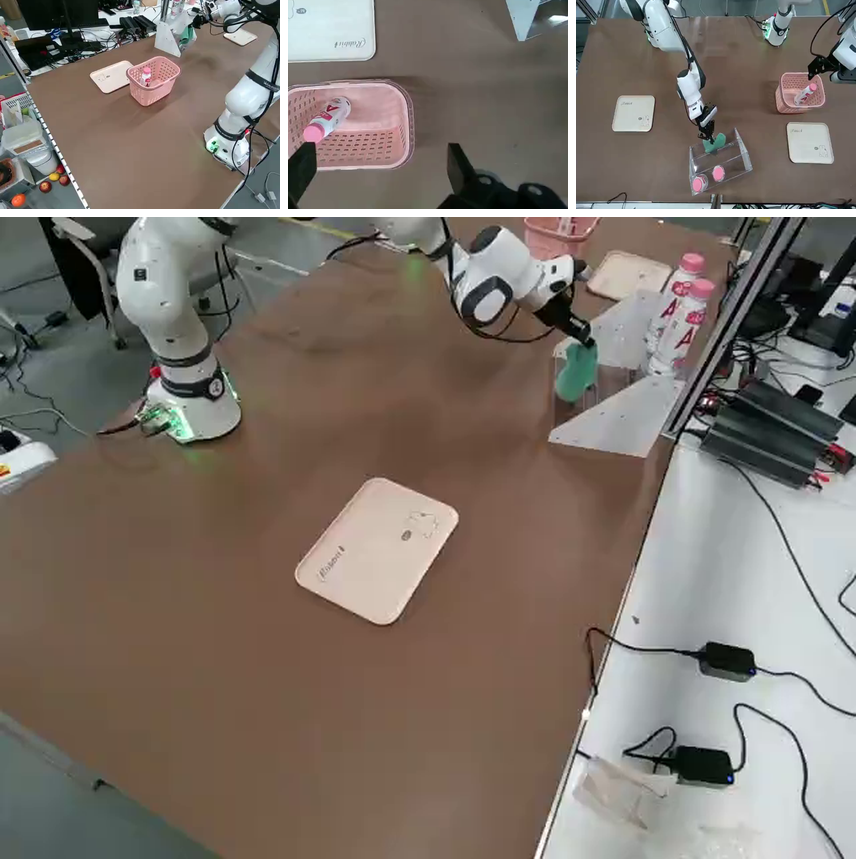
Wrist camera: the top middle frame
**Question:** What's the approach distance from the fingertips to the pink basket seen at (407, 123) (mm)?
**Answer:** Still 305 millimeters.

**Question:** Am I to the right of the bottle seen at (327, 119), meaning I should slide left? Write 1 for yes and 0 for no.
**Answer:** 1

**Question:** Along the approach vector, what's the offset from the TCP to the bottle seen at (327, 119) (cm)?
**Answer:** Estimated 32.9 centimeters.

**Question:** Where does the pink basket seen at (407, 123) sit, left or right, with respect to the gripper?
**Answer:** From what I can see, right.

